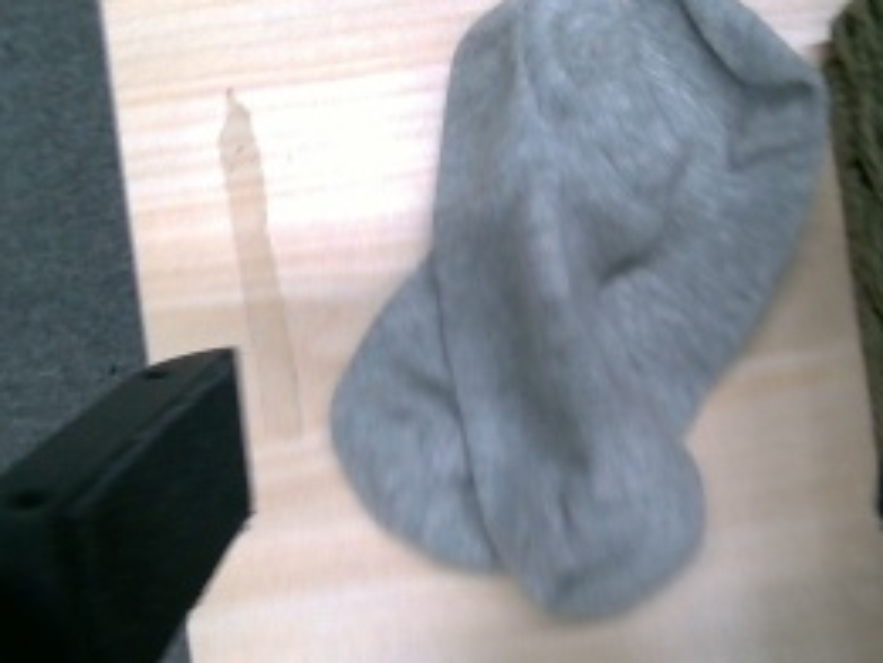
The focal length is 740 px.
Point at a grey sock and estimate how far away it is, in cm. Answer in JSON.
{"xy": [630, 150], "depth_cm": 18.7}
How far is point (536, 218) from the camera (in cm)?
17.4
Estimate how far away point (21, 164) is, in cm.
83.1
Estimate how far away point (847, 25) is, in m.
0.173
